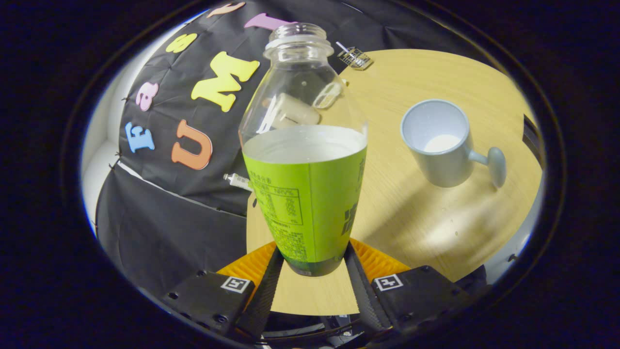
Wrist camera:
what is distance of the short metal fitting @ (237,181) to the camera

about 64.9 centimetres

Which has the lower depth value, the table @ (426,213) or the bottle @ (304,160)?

the bottle

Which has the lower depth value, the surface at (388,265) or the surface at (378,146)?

the surface at (388,265)

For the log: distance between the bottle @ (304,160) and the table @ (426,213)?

about 19.3 centimetres

